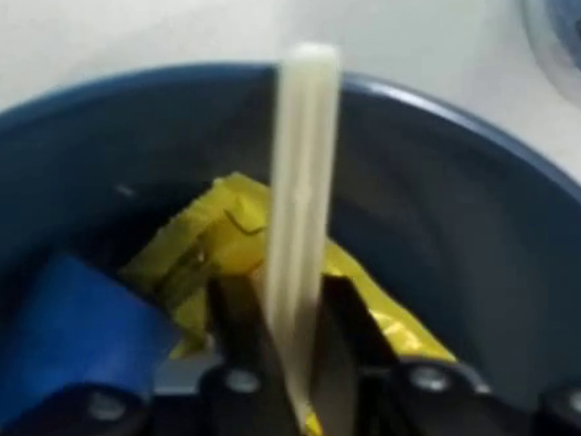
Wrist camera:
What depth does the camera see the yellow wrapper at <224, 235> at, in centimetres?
18.1cm.
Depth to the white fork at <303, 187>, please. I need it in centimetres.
15.9cm.
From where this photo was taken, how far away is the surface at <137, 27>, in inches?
8.1in.
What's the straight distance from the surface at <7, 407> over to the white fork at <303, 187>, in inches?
2.7in.
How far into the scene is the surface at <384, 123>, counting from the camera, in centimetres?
16.3cm.
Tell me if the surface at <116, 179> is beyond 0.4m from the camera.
No.
